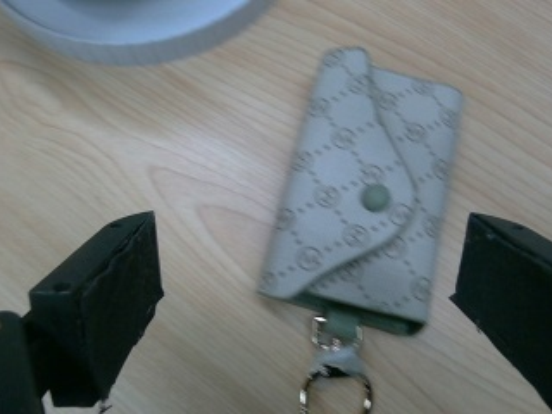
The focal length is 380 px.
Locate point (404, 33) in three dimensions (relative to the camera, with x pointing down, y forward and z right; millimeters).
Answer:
(-86, 185, 64)

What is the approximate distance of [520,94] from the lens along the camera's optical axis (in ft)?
0.58

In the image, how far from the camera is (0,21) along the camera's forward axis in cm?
18.8

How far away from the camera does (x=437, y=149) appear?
15.2cm

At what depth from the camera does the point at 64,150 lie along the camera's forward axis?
6.69 inches

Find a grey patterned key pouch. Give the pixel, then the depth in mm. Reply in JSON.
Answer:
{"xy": [366, 192], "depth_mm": 137}

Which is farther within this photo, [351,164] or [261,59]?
[261,59]

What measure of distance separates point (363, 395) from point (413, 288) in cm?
4.7

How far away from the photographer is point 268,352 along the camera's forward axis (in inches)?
5.80

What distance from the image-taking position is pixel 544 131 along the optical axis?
0.17 m

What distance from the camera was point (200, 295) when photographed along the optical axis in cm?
15.3

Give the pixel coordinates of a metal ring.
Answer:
[333, 390]

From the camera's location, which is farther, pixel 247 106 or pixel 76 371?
pixel 247 106

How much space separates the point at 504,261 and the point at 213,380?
113mm

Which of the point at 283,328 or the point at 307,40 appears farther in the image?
the point at 307,40

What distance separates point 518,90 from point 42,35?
227 millimetres

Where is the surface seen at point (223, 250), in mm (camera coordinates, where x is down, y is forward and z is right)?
(19, 158, -22)

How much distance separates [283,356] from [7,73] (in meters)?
0.18

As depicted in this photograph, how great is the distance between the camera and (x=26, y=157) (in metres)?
0.17
